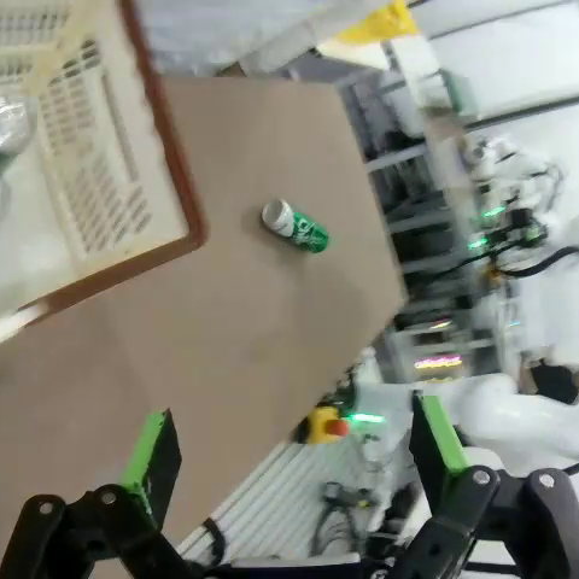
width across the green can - 4.8 centimetres
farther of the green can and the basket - the green can
